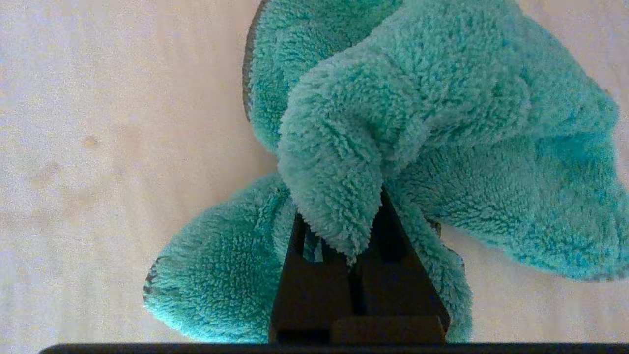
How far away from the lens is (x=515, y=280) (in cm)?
14.2

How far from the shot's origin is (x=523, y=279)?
14.2 centimetres

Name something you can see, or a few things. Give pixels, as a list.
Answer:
- cloth (417, 128)
